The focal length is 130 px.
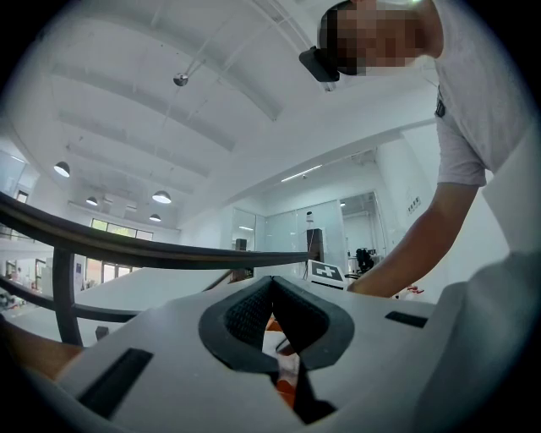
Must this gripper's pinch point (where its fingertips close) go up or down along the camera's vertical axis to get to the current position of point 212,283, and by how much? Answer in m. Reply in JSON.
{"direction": "down", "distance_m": 1.077}

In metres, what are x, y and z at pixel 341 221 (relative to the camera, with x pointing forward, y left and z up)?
(3.473, -2.053, -0.161)

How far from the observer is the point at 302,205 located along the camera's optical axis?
423.8 centimetres

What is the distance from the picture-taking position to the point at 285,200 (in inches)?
184.60

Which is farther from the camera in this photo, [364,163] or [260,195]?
[260,195]

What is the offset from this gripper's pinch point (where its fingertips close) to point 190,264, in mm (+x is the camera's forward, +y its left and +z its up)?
(278, 288, -114)

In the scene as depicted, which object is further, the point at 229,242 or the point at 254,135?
the point at 229,242

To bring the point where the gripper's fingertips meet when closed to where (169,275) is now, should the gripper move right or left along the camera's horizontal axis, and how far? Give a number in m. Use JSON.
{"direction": "left", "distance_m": 1.506}

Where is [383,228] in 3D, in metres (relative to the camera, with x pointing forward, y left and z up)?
(2.702, -2.931, -0.321)

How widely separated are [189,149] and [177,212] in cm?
471.5

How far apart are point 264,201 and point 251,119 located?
306.9cm

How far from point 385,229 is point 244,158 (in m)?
4.085

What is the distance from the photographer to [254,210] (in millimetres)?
4790

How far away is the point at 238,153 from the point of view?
10.982 ft

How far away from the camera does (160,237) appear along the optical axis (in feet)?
19.368

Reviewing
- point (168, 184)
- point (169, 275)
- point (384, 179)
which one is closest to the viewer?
point (169, 275)

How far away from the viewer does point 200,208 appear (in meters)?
4.233

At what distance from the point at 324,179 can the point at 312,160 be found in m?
2.365

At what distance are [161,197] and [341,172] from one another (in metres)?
5.606

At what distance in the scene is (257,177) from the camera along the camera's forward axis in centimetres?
254.8

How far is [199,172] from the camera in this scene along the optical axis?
429.6 centimetres

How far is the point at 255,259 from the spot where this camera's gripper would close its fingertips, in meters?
0.543

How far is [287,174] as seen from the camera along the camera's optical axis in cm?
223.1

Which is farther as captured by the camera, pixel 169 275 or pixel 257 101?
pixel 257 101

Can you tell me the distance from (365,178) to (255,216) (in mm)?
3931

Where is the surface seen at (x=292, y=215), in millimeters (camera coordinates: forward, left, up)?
(4432, -766, 45)

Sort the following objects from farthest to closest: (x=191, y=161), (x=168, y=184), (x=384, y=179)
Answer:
(x=168, y=184)
(x=191, y=161)
(x=384, y=179)
